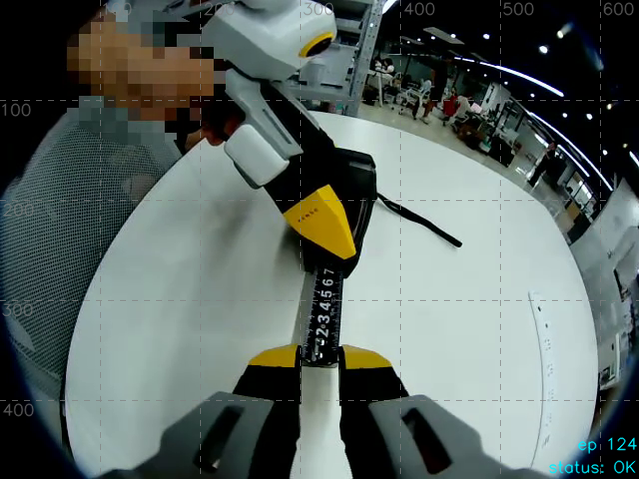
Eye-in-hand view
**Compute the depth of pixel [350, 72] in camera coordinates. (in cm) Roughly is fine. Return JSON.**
{"result_cm": 89}

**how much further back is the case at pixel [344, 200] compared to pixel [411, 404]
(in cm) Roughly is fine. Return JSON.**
{"result_cm": 9}

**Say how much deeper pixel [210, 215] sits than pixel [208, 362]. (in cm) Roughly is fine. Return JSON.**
{"result_cm": 8}

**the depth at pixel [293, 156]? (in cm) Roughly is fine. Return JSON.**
{"result_cm": 10}

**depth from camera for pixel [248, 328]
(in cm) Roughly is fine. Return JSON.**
{"result_cm": 14}

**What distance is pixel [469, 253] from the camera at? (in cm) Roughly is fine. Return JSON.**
{"result_cm": 23}

